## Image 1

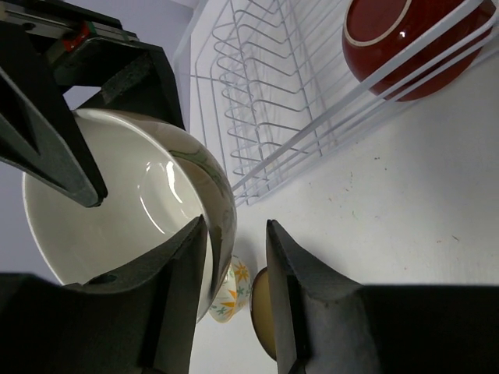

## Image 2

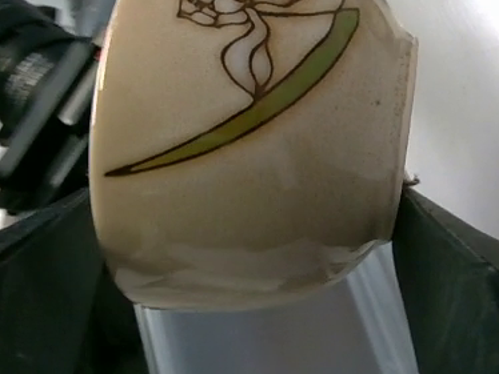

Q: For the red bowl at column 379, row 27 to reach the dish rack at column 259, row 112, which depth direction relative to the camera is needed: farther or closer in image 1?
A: farther
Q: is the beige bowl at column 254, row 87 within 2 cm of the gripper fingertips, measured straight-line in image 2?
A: no
